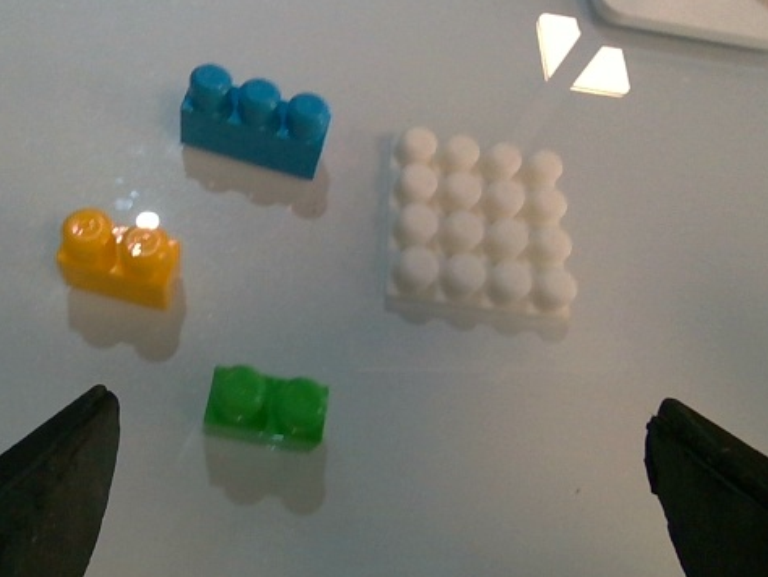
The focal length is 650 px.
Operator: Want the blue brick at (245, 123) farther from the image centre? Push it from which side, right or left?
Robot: right
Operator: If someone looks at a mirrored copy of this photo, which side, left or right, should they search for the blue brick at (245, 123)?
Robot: right
